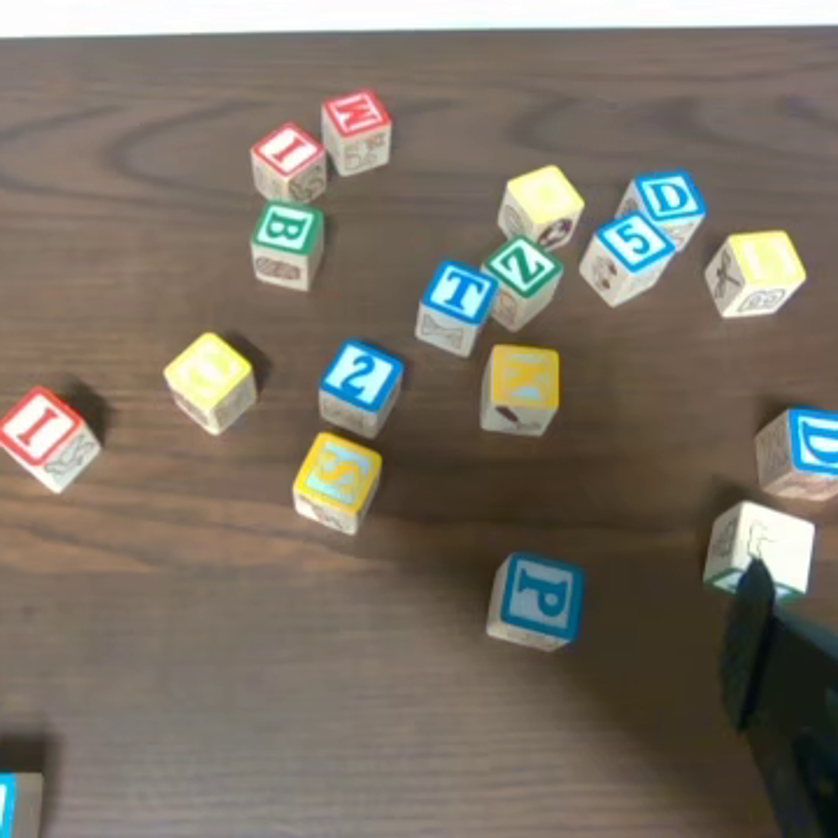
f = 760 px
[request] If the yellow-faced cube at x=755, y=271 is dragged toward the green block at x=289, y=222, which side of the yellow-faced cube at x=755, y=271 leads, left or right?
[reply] left
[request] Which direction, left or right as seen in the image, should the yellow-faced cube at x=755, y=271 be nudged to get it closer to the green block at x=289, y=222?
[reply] left
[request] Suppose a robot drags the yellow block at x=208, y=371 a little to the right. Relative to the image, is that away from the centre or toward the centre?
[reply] toward the centre
